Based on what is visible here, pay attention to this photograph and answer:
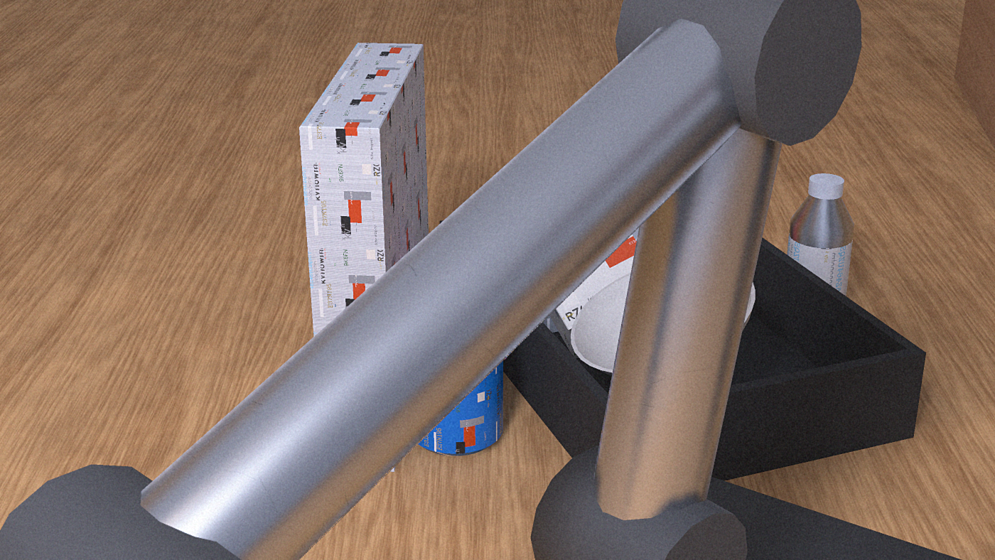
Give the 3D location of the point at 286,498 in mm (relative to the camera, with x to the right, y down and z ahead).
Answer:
(-69, 71, 434)

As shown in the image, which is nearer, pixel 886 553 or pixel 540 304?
pixel 540 304

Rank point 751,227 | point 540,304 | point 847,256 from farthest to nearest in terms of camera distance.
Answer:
point 847,256 > point 751,227 > point 540,304

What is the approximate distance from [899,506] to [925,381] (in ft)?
0.640

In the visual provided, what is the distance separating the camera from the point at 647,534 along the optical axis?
59.5 cm

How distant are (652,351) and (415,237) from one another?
0.511 meters

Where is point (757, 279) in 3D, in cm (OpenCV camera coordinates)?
(23.6, 0.0, 121.2)

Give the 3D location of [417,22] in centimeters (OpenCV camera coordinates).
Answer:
(-13.3, -42.8, 222.5)

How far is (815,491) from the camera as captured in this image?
0.977 meters

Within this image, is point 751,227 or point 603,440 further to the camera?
point 603,440

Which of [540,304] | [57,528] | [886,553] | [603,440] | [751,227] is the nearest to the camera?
[57,528]

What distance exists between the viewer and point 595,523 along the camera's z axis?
612mm

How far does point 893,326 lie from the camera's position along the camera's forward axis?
1215 mm

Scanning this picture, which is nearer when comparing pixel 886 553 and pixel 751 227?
pixel 751 227

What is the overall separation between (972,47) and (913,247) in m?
0.550

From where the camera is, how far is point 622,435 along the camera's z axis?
598 millimetres

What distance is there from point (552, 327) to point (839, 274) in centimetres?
26.0

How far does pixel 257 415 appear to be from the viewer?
0.446 meters

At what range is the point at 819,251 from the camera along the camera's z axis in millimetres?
1179

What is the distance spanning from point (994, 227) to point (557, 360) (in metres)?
0.642

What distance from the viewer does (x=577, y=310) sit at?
3.608 feet

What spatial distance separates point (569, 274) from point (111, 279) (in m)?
0.914

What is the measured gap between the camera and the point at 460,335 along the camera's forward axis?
0.466 m
